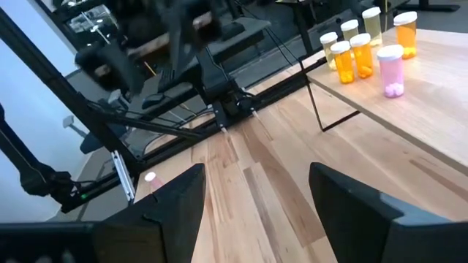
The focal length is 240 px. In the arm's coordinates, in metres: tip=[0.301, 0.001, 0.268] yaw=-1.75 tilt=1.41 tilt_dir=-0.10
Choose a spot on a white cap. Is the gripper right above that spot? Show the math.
White cap: pixel (406, 17)
Spot straight below the gripper: below the picture
Gap right in the picture ≈ 0.220 m
Gap up in the picture ≈ 0.283 m
Picture right, in the arm's axes = (cos(yaw), sin(yaw)) = (cos(-1.75), sin(-1.75)) = (-0.178, -0.984)
Picture up, in the arm's axes = (-sin(yaw), cos(yaw)) = (0.984, -0.178)
Move = gap right × picture right + gap up × picture up = 0.220 × (-0.178, -0.984) + 0.283 × (0.984, -0.178) = (0.239, -0.267) m
Target = tip + move = (0.301, 0.001) + (0.239, -0.267) = (0.540, -0.266) m
Length of the move = √(0.239² + (-0.267)²) = 0.358 m
Lined up (within 0.02 m)? 0.358 ≥ 0.02, so no
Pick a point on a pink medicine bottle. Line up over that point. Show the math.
Pink medicine bottle: pixel (390, 52)
Spot straight below the gripper: below the picture
Gap right in the picture ≈ 0.157 m
Gap up in the picture ≈ 0.204 m
Picture right, in the arm's axes = (cos(yaw), sin(yaw)) = (cos(-1.75), sin(-1.75)) = (-0.178, -0.984)
Picture up, in the arm's axes = (-sin(yaw), cos(yaw)) = (0.984, -0.178)
Move = gap right × picture right + gap up × picture up = 0.157 × (-0.178, -0.984) + 0.204 × (0.984, -0.178) = (0.173, -0.191) m
Target = tip + move = (0.301, 0.001) + (0.173, -0.191) = (0.474, -0.190) m
Length of the move = √(0.173² + (-0.191)²) = 0.258 m
Lined up to begin with (within 0.02 m)? 0.258 ≥ 0.02, so no
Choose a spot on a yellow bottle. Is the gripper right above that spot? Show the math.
Yellow bottle: pixel (340, 48)
Spot straight below the gripper: below the picture
Gap right in the picture ≈ 0.124 m
Gap up in the picture ≈ 0.275 m
Picture right, in the arm's axes = (cos(yaw), sin(yaw)) = (cos(-1.75), sin(-1.75)) = (-0.178, -0.984)
Picture up, in the arm's axes = (-sin(yaw), cos(yaw)) = (0.984, -0.178)
Move = gap right × picture right + gap up × picture up = 0.124 × (-0.178, -0.984) + 0.275 × (0.984, -0.178) = (0.249, -0.171) m
Target = tip + move = (0.301, 0.001) + (0.249, -0.171) = (0.550, -0.170) m
Length of the move = √(0.249² + (-0.171)²) = 0.302 m
Lined up (within 0.02 m)? 0.302 ≥ 0.02, so no
